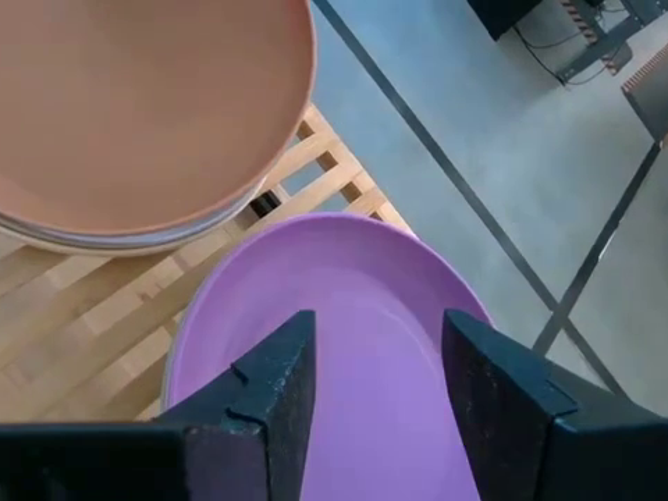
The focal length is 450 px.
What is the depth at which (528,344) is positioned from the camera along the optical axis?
176.7cm

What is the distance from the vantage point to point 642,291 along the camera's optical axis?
224.7 centimetres

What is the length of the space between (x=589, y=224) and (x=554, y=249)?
13.43 inches

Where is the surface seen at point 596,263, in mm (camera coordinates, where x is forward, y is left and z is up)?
(2131, -1254, -63)

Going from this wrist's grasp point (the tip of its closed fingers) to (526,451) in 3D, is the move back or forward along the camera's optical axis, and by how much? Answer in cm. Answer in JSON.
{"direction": "back", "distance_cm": 4.0}

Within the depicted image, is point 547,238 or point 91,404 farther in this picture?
point 547,238

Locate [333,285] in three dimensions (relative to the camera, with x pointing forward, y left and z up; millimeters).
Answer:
(244, 0, -19)

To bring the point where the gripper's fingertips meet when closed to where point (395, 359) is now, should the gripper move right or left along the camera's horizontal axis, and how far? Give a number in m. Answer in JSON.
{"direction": "right", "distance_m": 0.023}

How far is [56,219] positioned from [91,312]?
46 mm

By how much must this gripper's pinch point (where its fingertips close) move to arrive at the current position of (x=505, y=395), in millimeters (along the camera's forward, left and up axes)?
(-35, -17, -5)

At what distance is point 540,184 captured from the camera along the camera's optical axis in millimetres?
2108

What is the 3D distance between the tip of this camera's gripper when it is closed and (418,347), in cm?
16.3

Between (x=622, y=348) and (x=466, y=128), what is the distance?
4.058 feet

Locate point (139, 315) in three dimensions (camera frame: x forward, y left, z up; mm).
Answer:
(224, 96, -32)

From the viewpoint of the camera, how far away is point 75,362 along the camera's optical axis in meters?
0.206

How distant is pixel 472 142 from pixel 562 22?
112.6 centimetres

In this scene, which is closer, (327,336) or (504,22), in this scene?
(327,336)

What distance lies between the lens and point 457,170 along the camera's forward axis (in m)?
1.874

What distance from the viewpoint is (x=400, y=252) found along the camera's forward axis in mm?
267

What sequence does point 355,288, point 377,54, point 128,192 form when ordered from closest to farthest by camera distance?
point 128,192 < point 355,288 < point 377,54

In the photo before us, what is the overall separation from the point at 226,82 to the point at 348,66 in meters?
1.658

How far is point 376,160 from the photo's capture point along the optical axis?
66.66 inches

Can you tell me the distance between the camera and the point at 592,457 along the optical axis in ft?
0.177

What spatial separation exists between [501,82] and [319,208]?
7.206 feet

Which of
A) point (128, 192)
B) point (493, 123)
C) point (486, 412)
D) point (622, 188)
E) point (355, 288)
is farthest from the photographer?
point (622, 188)

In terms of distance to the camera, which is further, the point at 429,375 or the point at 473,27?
the point at 473,27

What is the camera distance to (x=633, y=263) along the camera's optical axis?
2.281m
